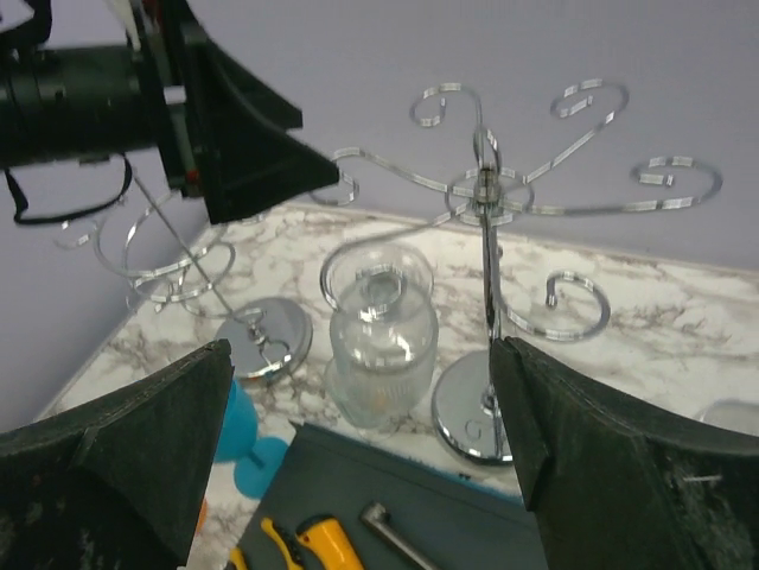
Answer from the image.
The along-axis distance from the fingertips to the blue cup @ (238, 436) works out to 98 mm.
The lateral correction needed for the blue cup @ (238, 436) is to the left.
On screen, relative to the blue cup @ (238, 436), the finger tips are higher.
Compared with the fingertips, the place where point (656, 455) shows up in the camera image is lower.
